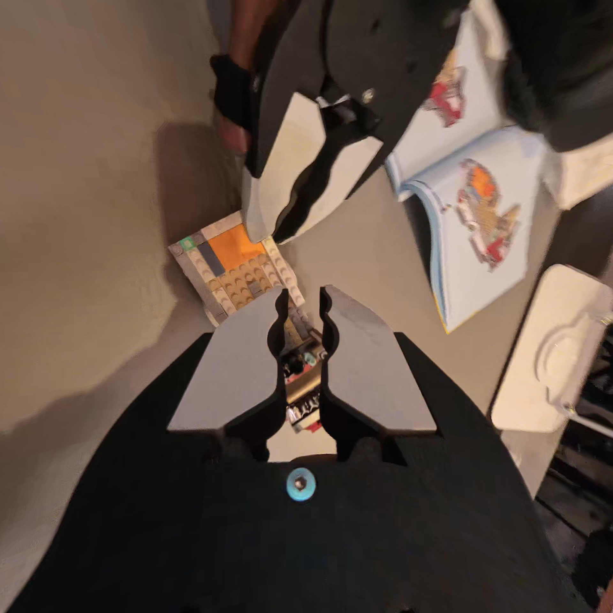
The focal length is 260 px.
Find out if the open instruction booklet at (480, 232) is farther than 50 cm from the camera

Nope

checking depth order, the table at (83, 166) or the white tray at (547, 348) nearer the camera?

table

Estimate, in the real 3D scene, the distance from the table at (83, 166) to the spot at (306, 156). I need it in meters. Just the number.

0.149

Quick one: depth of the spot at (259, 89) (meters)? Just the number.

0.102

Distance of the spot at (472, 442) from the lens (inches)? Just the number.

2.4

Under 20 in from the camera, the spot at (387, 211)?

Yep

